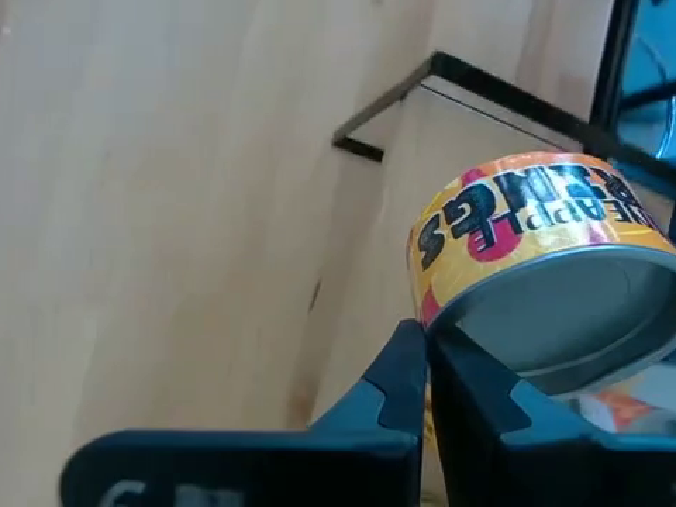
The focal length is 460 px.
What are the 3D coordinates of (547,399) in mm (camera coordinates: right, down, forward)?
(30, 21, 63)

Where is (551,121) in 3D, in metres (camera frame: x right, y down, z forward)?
(0.106, -0.065, 0.217)

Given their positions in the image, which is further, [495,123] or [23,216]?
[23,216]

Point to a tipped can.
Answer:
(555, 268)

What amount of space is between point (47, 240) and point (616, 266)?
33.9 cm

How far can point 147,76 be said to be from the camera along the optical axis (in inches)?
13.09

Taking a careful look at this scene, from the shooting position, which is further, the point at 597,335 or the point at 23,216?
the point at 23,216

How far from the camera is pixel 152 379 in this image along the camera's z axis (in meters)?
0.343

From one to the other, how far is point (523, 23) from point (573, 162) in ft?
1.253

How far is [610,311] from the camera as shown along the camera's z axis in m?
0.118

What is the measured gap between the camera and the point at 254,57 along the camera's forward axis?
0.351 metres

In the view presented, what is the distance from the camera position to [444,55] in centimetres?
20.1

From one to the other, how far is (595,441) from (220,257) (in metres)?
0.335

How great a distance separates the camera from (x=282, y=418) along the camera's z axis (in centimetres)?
36.9

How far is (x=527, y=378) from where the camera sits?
132 mm

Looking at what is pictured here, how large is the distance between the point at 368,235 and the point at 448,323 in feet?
0.443

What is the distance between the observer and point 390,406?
0.207ft
